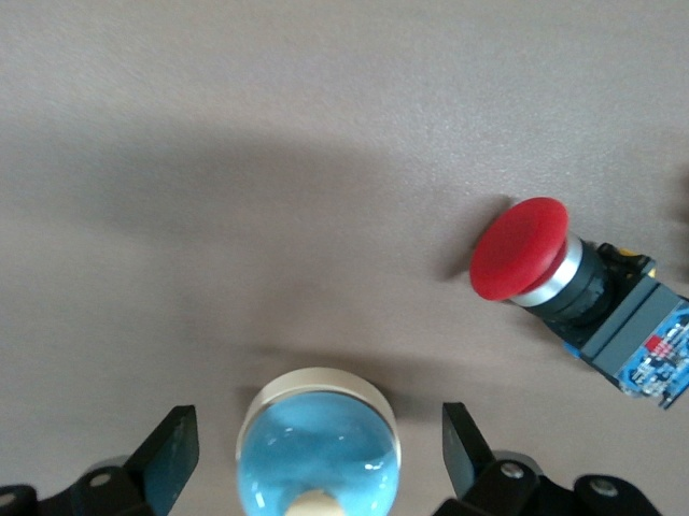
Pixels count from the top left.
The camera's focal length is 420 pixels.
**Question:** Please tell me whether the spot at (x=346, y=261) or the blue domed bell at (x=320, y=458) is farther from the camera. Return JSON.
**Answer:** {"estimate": "spot at (x=346, y=261)"}

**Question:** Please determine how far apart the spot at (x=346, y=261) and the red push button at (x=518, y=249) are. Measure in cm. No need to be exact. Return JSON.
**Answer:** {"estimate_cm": 6}

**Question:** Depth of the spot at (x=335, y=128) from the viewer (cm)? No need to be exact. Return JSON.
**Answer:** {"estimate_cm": 14}

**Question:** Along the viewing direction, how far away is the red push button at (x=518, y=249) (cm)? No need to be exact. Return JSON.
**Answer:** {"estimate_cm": 13}

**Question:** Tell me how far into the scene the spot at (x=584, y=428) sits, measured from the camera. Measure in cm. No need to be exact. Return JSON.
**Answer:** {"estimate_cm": 17}

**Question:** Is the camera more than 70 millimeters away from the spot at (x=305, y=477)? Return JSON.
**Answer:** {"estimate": true}

